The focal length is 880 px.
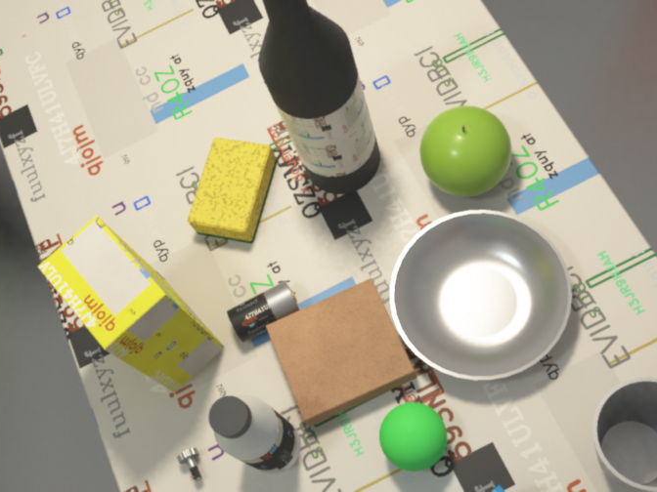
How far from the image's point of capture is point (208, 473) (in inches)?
31.06

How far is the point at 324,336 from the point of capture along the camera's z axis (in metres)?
0.79

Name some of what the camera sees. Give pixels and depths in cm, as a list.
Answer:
- ball (413,436): 71.3 cm
- battery (262,310): 80.2 cm
- box (130,306): 68.5 cm

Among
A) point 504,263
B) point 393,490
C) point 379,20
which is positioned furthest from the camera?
point 379,20

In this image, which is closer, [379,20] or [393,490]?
[393,490]

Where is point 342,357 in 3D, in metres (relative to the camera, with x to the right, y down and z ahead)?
(0.013, 0.099, 0.778)

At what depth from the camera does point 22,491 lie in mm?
1617

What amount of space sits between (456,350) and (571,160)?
0.22m

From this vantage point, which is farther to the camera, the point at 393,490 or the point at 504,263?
the point at 504,263

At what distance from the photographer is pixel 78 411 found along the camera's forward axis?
165.4 centimetres

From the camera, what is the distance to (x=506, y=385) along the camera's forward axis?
770 millimetres

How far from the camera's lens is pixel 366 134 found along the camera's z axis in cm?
79.8

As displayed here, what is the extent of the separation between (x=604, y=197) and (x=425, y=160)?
17.1cm

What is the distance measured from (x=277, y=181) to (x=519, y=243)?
24.8cm

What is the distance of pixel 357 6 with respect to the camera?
94.4 cm

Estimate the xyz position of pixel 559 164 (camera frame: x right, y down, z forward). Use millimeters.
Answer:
(219, -77, 836)

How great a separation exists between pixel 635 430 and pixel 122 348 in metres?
0.42

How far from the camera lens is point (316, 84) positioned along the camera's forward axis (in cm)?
68.9
